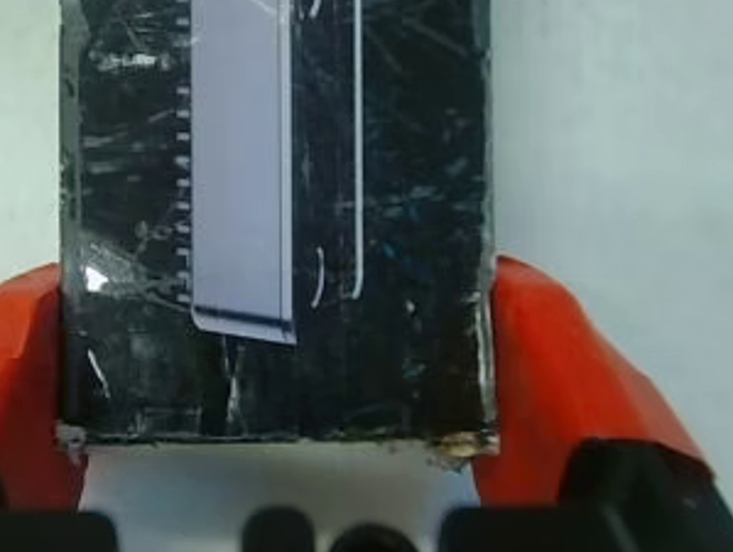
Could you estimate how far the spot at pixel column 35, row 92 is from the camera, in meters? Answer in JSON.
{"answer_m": 0.152}

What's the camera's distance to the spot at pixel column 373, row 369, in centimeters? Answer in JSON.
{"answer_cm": 10.4}

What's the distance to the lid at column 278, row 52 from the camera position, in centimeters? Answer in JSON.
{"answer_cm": 10.9}

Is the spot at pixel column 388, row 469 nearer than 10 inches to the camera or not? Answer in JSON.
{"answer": true}

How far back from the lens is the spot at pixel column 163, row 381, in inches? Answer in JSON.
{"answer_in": 3.9}

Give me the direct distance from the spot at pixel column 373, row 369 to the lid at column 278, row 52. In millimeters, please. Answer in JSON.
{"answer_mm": 47}

